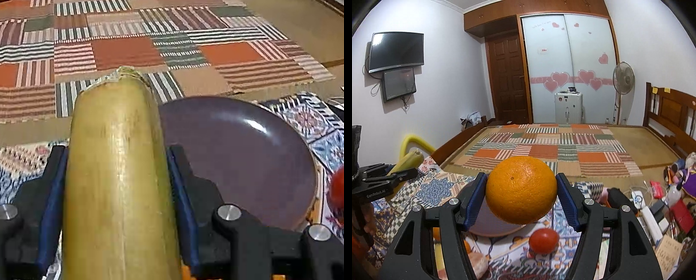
Operator: Okay, pixel 15,52 versus pixel 91,228: which one's closer to the camera?
Robot: pixel 91,228
Operator: Between the plate at 249,154 and the striped patchwork mat at 118,54, what's the distance (centimeters)? Number only.
Robot: 60.1
Operator: Is it the case that the striped patchwork mat at 118,54 is closer to the camera than the plate at 249,154? Write 1 for yes and 0 for no.
Robot: 0
Operator: Where along the depth axis is pixel 8,191, counting from the camera (centimeters)? Number only.
Robot: 26.8
